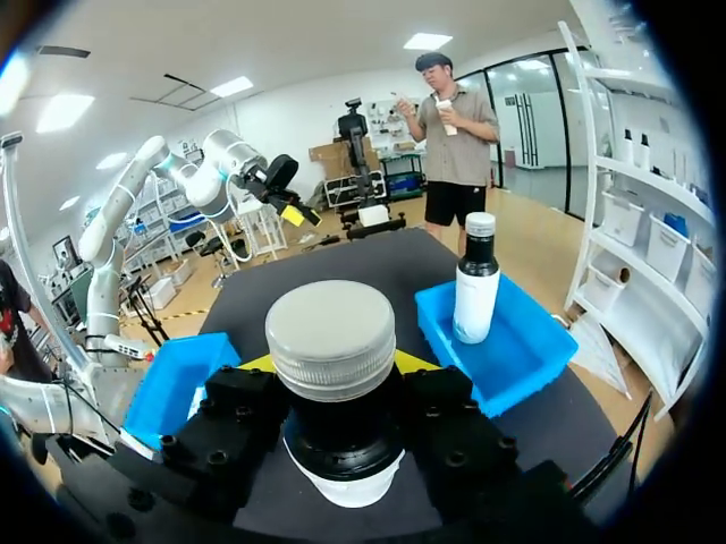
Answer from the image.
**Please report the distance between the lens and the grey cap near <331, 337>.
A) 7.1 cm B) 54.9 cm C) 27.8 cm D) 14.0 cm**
A

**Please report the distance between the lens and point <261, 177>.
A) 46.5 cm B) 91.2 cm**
A

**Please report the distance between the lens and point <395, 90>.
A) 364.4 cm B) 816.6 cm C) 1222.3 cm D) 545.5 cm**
A

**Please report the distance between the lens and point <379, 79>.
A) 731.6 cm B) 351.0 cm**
B

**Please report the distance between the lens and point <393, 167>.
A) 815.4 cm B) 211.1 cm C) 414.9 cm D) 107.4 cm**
C

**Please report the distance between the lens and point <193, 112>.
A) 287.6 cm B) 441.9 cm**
A

